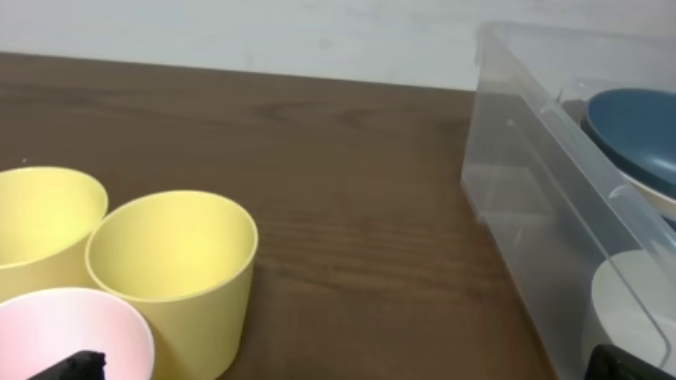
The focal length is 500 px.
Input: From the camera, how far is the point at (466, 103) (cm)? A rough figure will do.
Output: Depth: 59cm.
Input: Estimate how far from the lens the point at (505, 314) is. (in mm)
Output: It's about 330mm away.
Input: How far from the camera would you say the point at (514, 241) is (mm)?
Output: It's about 344mm away.
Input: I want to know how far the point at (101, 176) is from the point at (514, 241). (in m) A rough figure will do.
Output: Estimated: 0.32m.
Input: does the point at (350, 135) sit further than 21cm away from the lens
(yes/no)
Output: Yes
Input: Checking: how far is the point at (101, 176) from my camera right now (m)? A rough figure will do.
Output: 0.41m or so.
